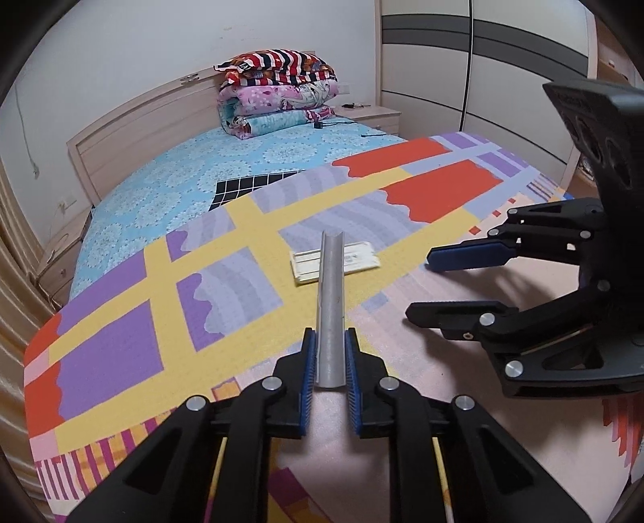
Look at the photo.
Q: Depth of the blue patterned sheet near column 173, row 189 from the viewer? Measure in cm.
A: Roughly 82.1 centimeters.
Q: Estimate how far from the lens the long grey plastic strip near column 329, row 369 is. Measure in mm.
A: 114 millimeters or so.
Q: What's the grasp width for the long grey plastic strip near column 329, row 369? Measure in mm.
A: Roughly 14 millimeters.
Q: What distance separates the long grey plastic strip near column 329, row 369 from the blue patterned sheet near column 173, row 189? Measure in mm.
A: Approximately 1031 millimeters.
